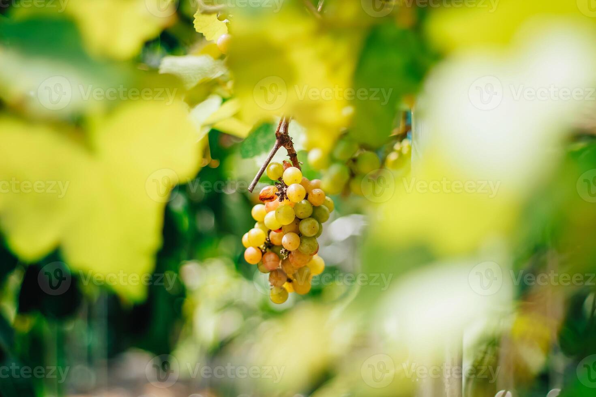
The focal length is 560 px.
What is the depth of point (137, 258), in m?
0.332
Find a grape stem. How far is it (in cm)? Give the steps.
Position in the image: (278, 144)
Endpoints: (251, 192), (291, 117)
Size in pixels = sqrt((291 - 251)**2 + (192 - 117)**2) = 85 px
Actual size ~ 7.2 cm
Distance = focal length * actual size / size in pixels = 560 * 7.2 / 85 = 47.4 cm
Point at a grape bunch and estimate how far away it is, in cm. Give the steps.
Position in the image: (288, 230)
Endpoints: (281, 303), (293, 167)
Size in pixels = sqrt((293 - 281)**2 + (303 - 167)**2) = 137 px
Actual size ~ 12.7 cm
Distance = focal length * actual size / size in pixels = 560 * 12.7 / 137 = 51.9 cm
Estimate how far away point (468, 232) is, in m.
0.216
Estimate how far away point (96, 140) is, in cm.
31.9
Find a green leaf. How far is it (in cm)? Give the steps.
Position in the image: (258, 141)
Endpoints: (241, 156), (275, 126)
Size in pixels = sqrt((275 - 241)**2 + (156 - 126)**2) = 45 px
Actual size ~ 4.8 cm
Distance = focal length * actual size / size in pixels = 560 * 4.8 / 45 = 59.7 cm
